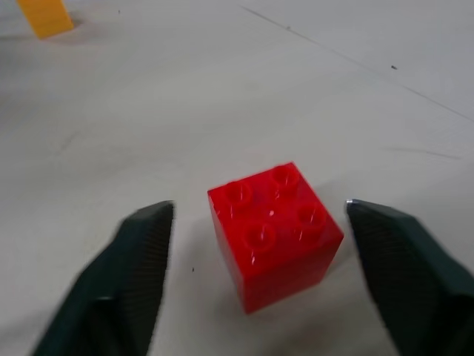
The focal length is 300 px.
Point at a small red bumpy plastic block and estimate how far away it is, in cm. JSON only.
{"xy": [273, 231], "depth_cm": 8.0}
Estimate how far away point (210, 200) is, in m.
0.091
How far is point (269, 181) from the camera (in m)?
0.094
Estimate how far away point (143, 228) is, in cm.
7.8
